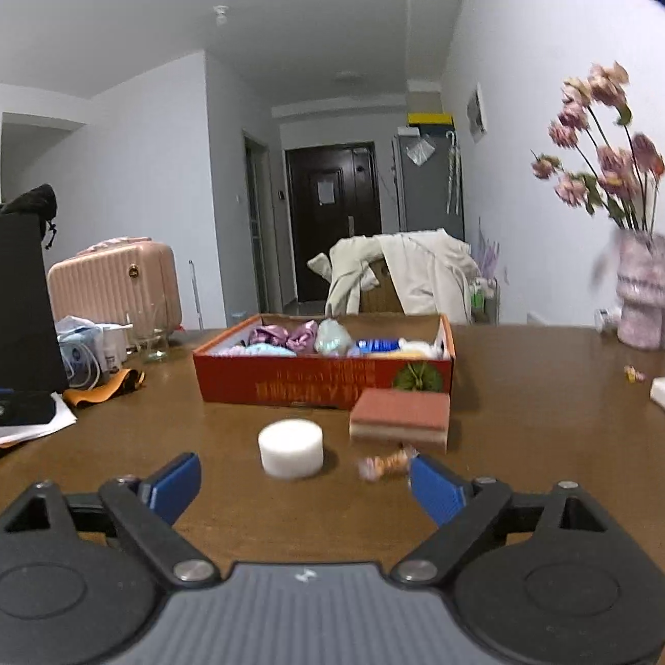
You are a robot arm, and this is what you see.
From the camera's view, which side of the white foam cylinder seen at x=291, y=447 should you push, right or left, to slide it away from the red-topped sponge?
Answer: right
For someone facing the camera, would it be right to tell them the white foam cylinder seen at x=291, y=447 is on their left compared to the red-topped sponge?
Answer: no
